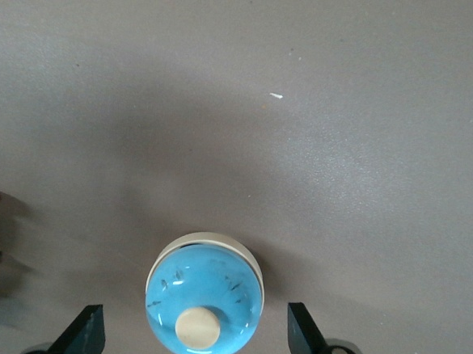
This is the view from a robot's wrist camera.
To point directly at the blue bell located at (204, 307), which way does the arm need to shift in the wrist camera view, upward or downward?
Up, in its own frame.
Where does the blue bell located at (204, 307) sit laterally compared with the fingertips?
Something like 0.6 cm right.
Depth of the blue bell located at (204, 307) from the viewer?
Somewhere near 14.1 cm.
